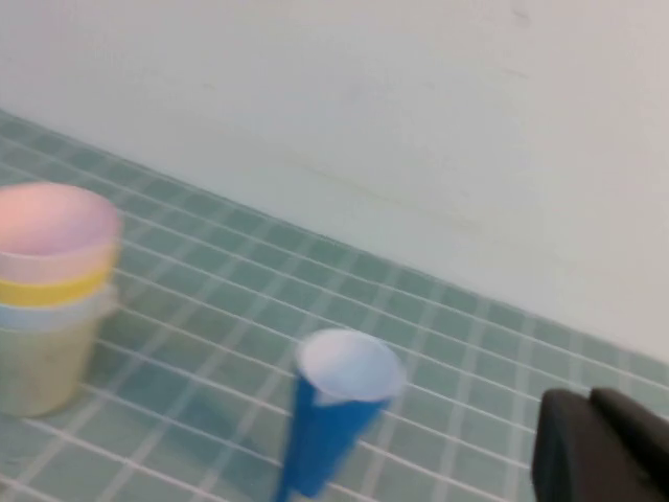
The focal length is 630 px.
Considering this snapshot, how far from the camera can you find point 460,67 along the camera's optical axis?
496mm

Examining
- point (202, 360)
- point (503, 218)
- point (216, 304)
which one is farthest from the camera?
point (503, 218)

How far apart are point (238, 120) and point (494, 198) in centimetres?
23.9

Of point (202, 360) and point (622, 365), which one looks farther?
point (622, 365)

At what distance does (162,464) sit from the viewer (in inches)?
14.44

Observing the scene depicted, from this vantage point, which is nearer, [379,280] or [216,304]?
[216,304]

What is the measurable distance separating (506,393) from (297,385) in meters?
0.242

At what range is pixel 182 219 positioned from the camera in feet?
1.877

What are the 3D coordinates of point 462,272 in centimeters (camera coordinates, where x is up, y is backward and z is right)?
(-1.2, -58.2, 12.6)

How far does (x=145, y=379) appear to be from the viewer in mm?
415

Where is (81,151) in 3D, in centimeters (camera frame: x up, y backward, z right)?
(10.6, -62.3, -24.0)

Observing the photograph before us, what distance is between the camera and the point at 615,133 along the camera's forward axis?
48.5 centimetres

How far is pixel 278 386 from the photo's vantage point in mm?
437

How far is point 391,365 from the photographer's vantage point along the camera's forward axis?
32.4cm

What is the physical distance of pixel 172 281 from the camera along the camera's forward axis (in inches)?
19.66

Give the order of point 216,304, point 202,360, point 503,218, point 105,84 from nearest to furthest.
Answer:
point 202,360, point 216,304, point 503,218, point 105,84

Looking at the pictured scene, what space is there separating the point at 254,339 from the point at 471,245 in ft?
0.720

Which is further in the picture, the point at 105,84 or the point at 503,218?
the point at 105,84

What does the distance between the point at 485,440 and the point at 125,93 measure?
44.4 centimetres

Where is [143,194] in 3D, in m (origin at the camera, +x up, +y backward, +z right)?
(0.061, -0.589, -0.170)

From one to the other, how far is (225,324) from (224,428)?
9.5 cm

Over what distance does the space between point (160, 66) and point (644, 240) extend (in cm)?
44.4

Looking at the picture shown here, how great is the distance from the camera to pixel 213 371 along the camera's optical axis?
433 millimetres
